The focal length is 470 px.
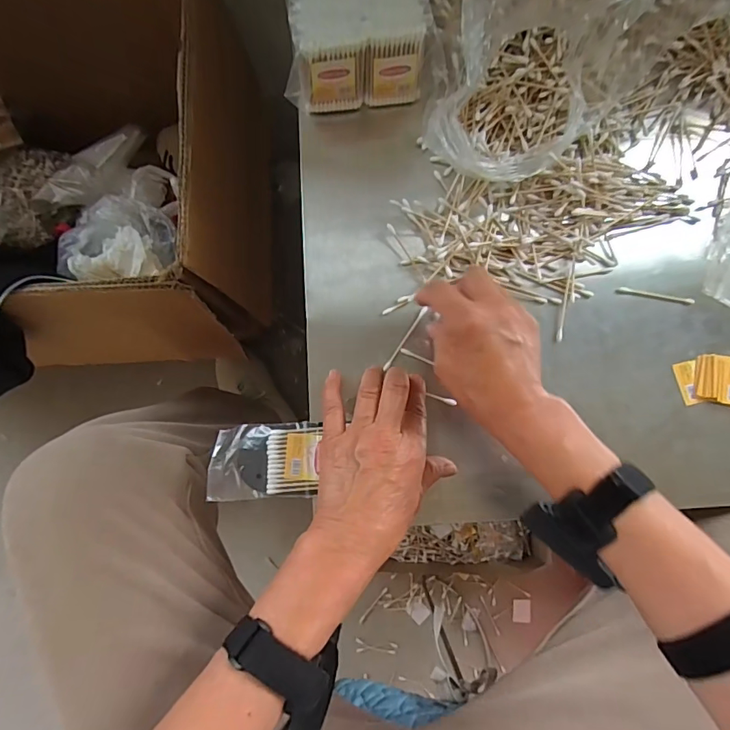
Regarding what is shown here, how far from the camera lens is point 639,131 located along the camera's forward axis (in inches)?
18.18

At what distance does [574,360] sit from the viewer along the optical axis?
0.431 metres

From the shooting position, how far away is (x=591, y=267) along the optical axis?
0.437 m

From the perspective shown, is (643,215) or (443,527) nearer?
(643,215)

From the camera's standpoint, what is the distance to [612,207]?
441 millimetres

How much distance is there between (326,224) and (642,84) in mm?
349

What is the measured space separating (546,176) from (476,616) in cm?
73.8

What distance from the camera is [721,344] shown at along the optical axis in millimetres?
435

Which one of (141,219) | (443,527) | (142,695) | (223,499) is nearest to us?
(142,695)

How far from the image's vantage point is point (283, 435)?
1.360 feet

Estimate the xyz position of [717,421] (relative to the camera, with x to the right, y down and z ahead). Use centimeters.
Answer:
(32.4, 5.2, 43.1)

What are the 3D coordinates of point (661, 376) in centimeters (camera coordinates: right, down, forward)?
(27.4, 1.0, 43.3)

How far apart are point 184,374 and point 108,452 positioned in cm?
48.5

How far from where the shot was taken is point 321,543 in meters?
0.320

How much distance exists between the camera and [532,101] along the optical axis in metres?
0.452

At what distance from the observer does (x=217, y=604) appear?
379 millimetres

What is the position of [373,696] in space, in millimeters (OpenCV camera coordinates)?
(9, 334, 473)

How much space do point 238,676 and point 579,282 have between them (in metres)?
0.412

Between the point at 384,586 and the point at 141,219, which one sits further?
the point at 384,586

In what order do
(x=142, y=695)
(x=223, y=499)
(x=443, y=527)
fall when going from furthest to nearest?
(x=443, y=527), (x=223, y=499), (x=142, y=695)

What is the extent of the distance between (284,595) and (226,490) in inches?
5.25

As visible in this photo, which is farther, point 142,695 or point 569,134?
point 569,134
